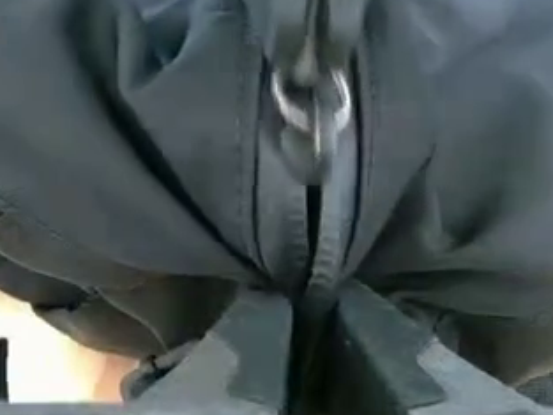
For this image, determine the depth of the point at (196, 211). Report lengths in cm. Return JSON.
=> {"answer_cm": 10.0}
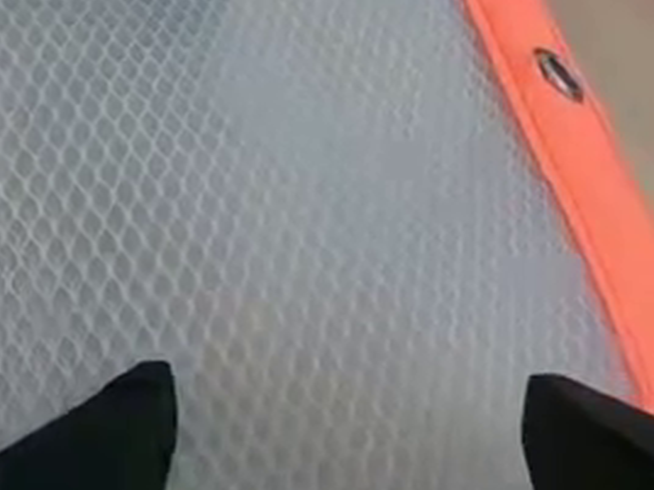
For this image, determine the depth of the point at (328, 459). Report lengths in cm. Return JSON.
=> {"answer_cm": 11.5}
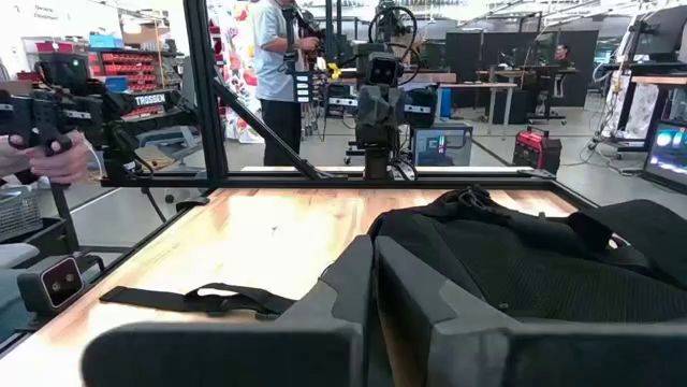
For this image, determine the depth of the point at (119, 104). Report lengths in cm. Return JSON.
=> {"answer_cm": 69.1}
